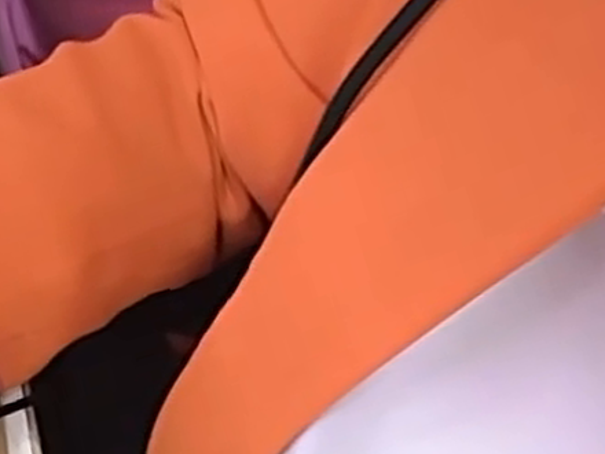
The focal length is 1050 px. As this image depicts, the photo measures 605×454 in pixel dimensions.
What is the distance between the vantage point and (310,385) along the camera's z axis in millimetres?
260

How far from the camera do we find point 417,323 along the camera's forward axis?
0.239 meters

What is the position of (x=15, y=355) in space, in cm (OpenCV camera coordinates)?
(-9.1, 4.1, 32.7)

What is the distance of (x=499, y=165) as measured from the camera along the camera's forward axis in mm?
232

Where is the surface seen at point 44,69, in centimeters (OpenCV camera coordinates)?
(-9.1, -5.6, 36.4)

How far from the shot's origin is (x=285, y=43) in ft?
1.131

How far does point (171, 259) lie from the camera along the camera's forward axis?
14.44 inches

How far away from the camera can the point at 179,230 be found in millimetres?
363

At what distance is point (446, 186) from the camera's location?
24.1 centimetres

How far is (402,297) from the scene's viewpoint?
0.240 m

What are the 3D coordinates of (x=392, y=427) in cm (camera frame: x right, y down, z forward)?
(2.0, 4.9, 26.9)

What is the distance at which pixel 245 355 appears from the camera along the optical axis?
28.6 centimetres
